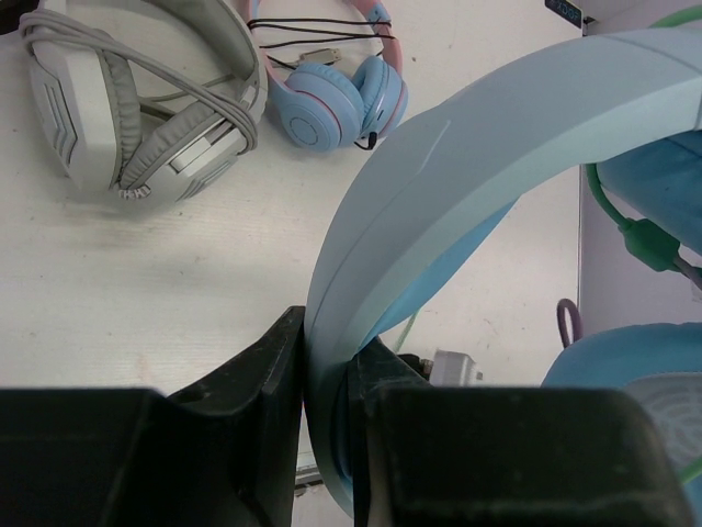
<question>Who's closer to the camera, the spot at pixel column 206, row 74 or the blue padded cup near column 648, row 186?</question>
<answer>The blue padded cup near column 648, row 186</answer>
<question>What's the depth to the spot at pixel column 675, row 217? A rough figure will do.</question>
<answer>5 in</answer>
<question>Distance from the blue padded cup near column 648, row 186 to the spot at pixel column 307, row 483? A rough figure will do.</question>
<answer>18 in</answer>
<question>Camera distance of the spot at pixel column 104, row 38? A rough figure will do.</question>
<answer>12 in</answer>
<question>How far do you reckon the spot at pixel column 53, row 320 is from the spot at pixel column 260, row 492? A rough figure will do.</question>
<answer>14 in</answer>
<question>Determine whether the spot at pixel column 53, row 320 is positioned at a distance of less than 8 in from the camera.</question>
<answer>No</answer>
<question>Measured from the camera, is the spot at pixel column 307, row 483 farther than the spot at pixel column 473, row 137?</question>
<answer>Yes</answer>
